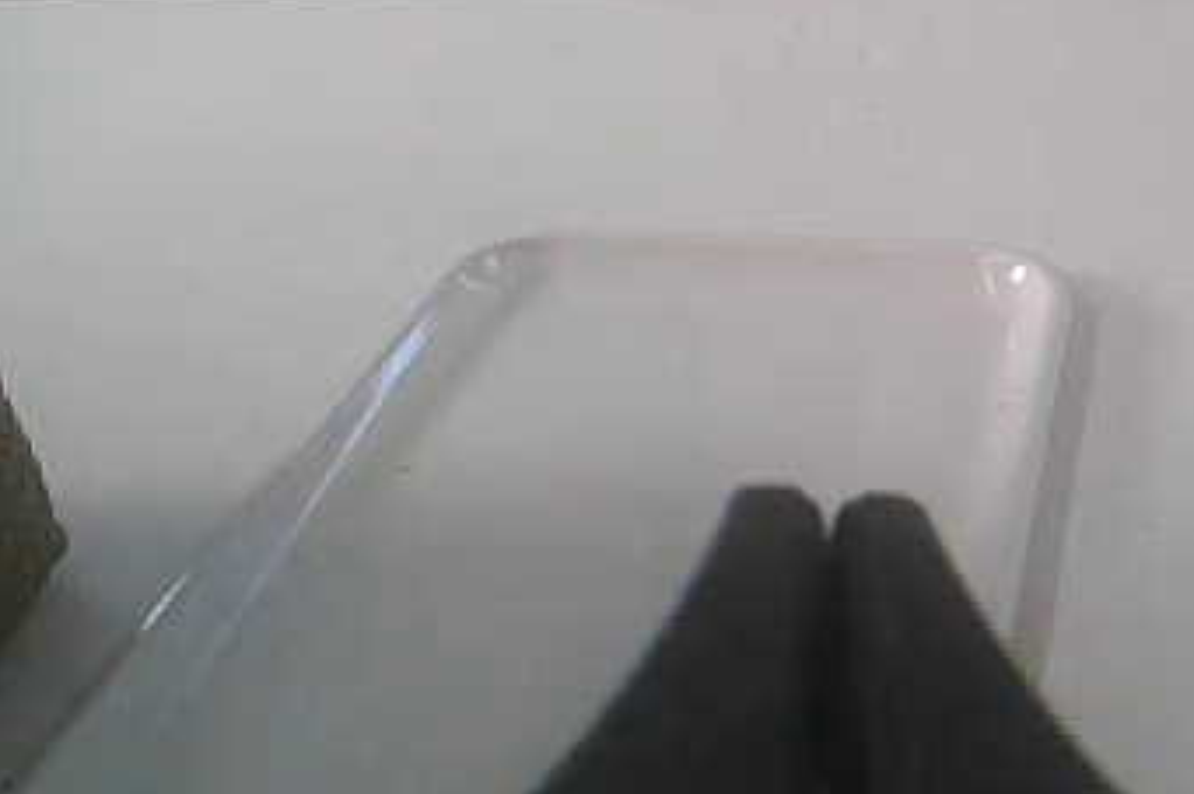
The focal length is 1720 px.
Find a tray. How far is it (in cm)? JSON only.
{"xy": [586, 554], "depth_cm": 41.9}
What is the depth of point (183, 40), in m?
0.78
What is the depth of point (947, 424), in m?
0.45
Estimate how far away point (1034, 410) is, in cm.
44.6
